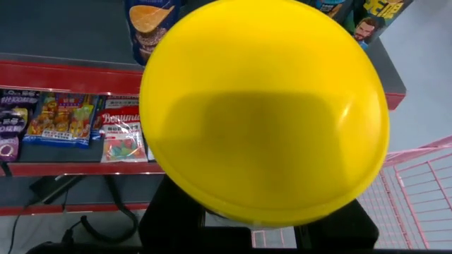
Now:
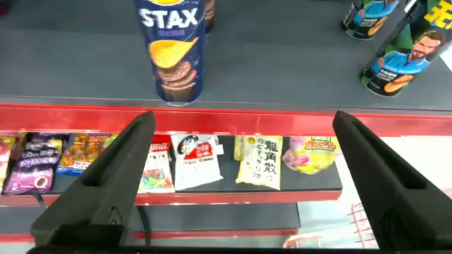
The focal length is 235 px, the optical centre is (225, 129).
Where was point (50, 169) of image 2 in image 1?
[15, 138]
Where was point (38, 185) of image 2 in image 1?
[3, 153]
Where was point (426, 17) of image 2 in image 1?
[364, 5]
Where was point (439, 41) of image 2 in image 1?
[373, 27]
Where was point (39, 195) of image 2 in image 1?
[5, 164]
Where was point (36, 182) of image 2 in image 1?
[0, 150]
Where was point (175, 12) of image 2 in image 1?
out of view
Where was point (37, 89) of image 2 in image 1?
[11, 46]
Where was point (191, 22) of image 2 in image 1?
out of view
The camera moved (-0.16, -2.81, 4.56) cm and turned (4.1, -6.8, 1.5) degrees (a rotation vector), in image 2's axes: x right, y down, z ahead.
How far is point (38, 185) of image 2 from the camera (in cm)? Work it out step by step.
Same point in image 1: (3, 153)
Lens distortion: small
Corrected for the turn = (3, 153) rotated by (-4.1, 6.8, -1.5) degrees = (50, 172)
Parallax in y = 172 - 185 = -13 px
Pixels from centre = 172 - 129 = 43 px
Depth = (focal length × move down - pixels from centre × move ahead) / parallax = (235 × (-2.81) - 43 × 4.56) / (-13) = (-660.35 - 196.08) / (-13) = -856.43 / (-13) = 65.9 cm
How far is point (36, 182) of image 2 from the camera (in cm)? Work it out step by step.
Same point in image 1: (0, 150)
Lens distortion: small
Corrected for the turn = (0, 150) rotated by (-4.1, 6.8, -1.5) degrees = (47, 169)
Parallax in y = 169 - 182 = -13 px
Pixels from centre = 169 - 129 = 40 px
Depth = (focal length × move down - pixels from centre × move ahead) / parallax = (235 × (-2.81) - 40 × 4.56) / (-13) = (-660.35 - 182.4) / (-13) = -842.75 / (-13) = 64.8 cm
